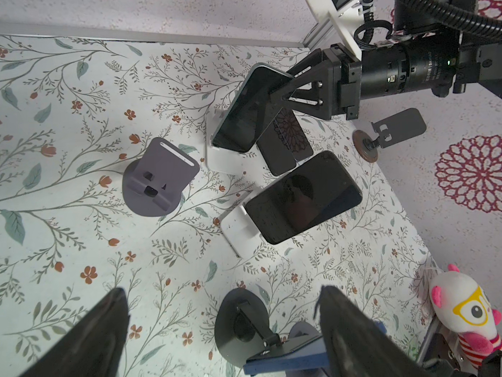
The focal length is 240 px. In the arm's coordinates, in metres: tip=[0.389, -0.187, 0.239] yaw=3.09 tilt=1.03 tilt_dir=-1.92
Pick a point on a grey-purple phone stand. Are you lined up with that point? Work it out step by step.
Grey-purple phone stand: pixel (158, 176)
Spot straight below the gripper: (134, 304)
Gap right in the image ≈ -0.005 m (measured in the arm's xy plane; from this camera angle, the point appears right of the landing spot)
Gap up in the image ≈ 0.123 m
Image right, in the arm's axes = (cos(yaw), sin(yaw)) = (cos(3.09), sin(3.09)) = (-0.999, 0.052)
Image up, in the arm's axes = (-sin(yaw), cos(yaw)) = (-0.052, -0.999)
Move = gap right × image right + gap up × image up = -0.005 × (-0.999, 0.052) + 0.123 × (-0.052, -0.999) = (-0.001, -0.123) m
Goal = tip + move = (0.389, -0.187) + (-0.001, -0.123) = (0.388, -0.310) m
Length of the move = √((-0.001)² + (-0.123)²) = 0.123 m
Lined up (within 0.02 m)? 0.123 ≥ 0.02, so no
